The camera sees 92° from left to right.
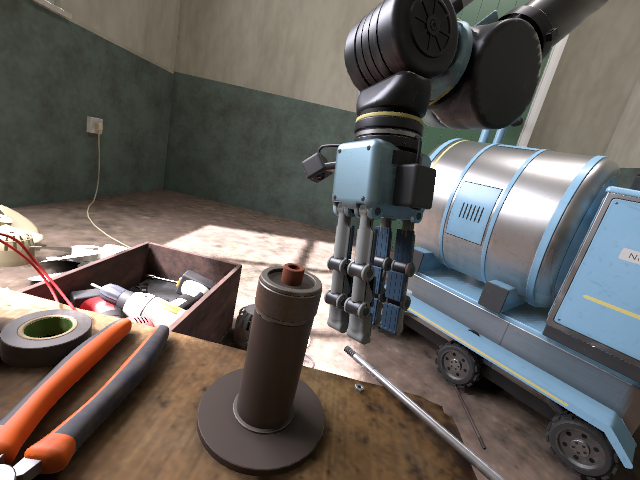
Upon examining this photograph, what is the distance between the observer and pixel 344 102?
2286 millimetres

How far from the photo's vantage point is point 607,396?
67.7cm

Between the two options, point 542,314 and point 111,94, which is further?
point 111,94

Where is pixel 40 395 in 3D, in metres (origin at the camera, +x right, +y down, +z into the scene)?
(-0.177, 0.098, 0.196)

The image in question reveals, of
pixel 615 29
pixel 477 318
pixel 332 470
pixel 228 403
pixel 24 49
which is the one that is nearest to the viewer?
pixel 332 470

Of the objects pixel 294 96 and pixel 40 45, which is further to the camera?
pixel 294 96

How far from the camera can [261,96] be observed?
2327mm

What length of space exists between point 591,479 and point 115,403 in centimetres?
92.1

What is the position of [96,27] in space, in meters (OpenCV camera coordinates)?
(-1.171, -1.114, 1.625)

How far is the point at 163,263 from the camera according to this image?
0.871m

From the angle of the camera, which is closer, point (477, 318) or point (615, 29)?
point (477, 318)

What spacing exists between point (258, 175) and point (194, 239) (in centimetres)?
105.0

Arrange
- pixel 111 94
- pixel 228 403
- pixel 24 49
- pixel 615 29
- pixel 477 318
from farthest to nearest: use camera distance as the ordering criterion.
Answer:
pixel 615 29, pixel 111 94, pixel 24 49, pixel 477 318, pixel 228 403

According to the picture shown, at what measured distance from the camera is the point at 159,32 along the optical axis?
6.870 ft

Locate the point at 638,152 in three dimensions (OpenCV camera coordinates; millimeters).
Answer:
(1999, -549, 1947)

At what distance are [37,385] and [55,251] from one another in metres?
1.194

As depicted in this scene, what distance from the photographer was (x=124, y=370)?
230 millimetres

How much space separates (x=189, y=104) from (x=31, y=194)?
1.277 meters

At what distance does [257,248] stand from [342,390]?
140.9cm

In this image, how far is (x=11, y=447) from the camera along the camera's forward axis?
16.7 centimetres

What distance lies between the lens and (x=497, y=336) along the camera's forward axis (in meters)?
0.843

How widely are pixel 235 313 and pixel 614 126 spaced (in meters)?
2.793

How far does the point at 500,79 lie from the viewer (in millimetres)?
290
